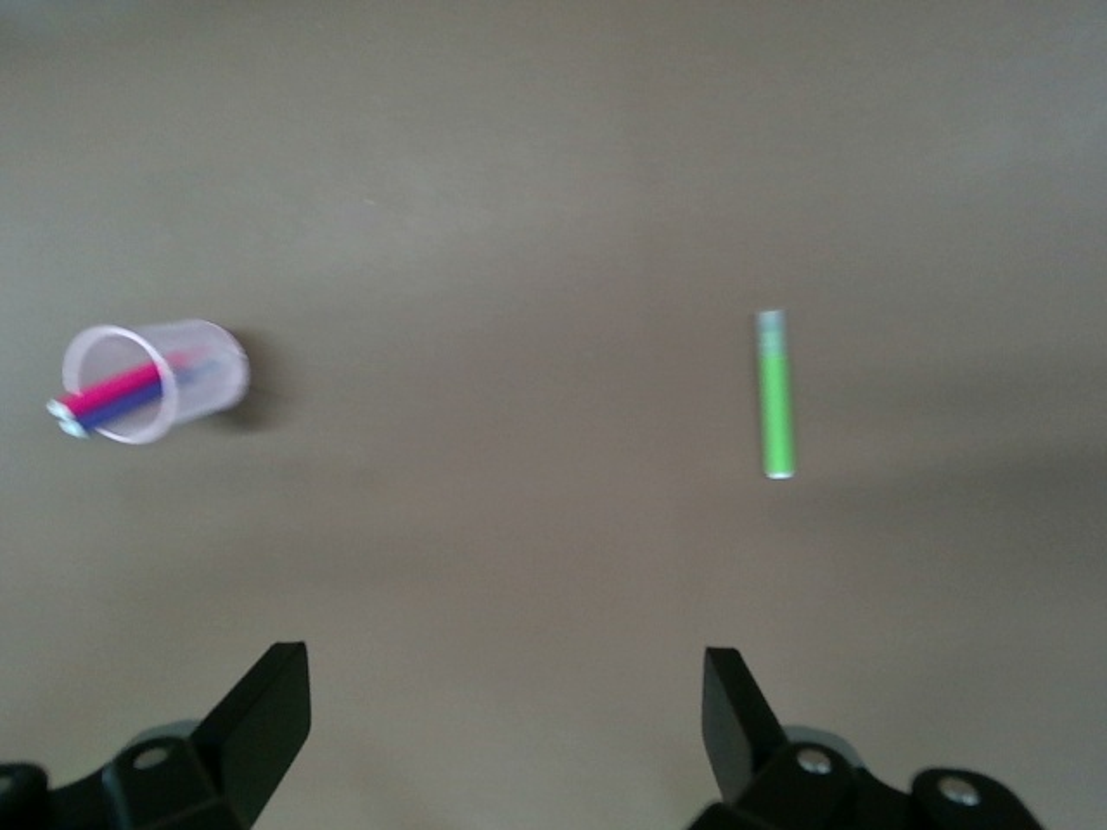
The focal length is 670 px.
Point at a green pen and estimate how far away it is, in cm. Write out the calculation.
Position in the image: (779, 441)
Edges: (770, 310), (780, 477)
Apparent size = sqrt((780 - 770)^2 + (477 - 310)^2) = 167 px
True size ≈ 13.4 cm
Distance from the camera = focal length * true size / apparent size = 670 * 13.4 / 167 = 53.8 cm
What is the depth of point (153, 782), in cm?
9.9
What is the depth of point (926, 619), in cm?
54.7
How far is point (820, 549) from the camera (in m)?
0.548
